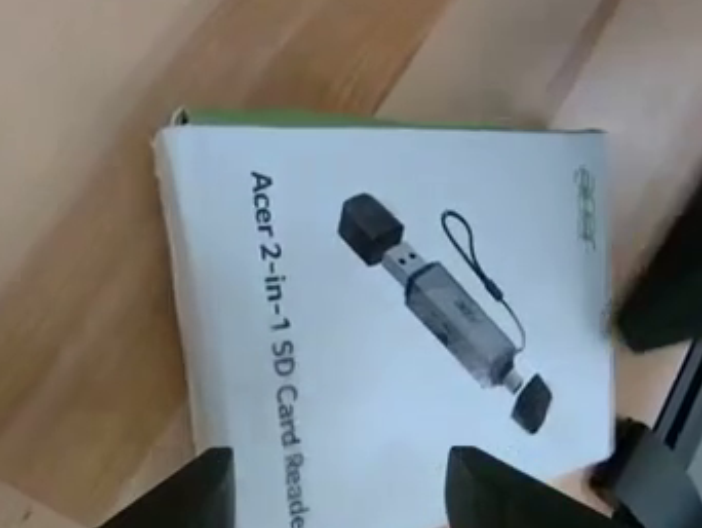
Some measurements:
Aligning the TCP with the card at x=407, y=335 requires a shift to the right.
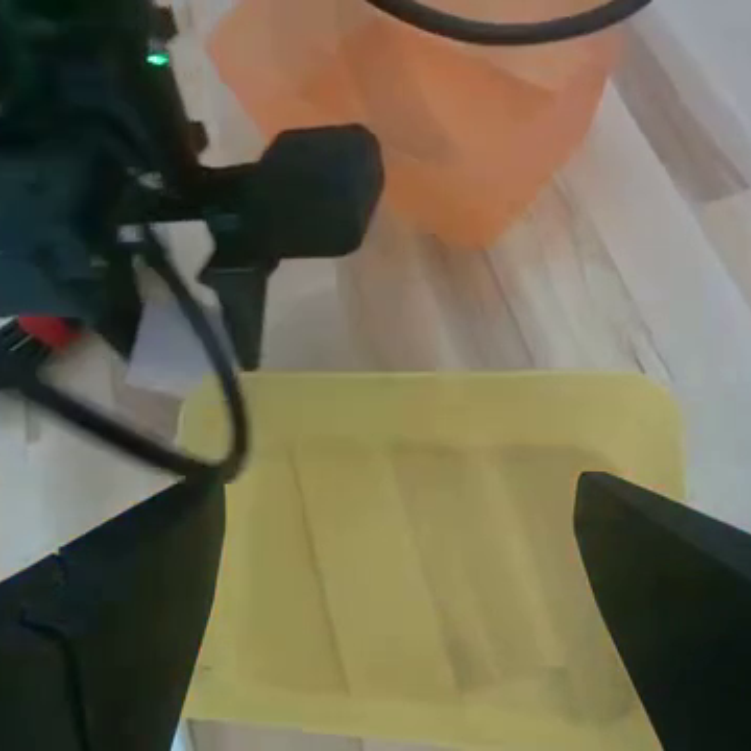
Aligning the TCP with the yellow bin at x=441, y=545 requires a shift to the right.
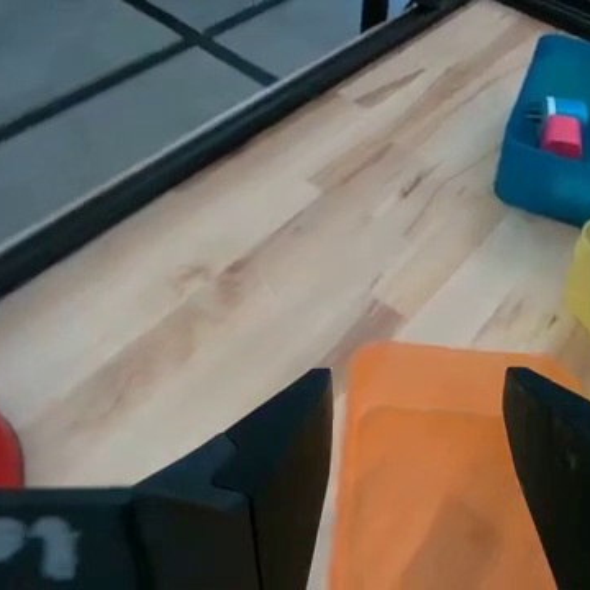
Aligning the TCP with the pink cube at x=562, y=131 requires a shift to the right.
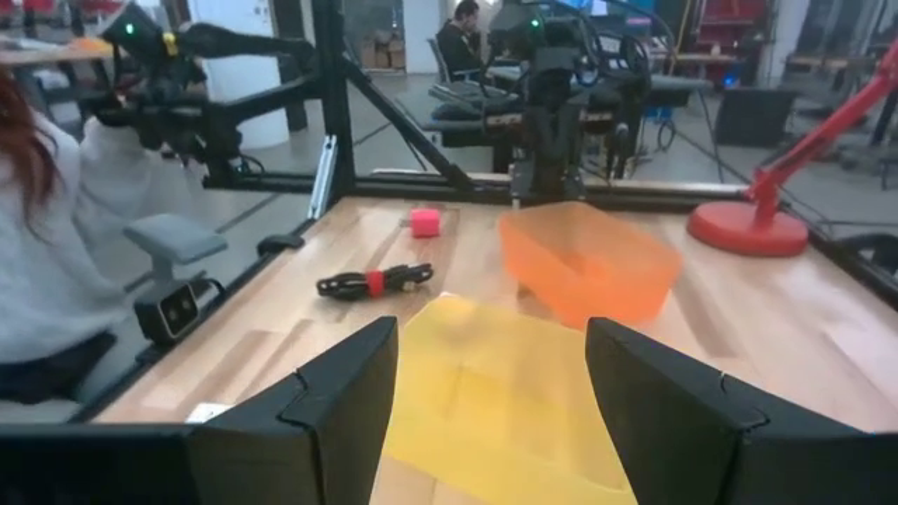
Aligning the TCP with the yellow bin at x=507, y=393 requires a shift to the right.
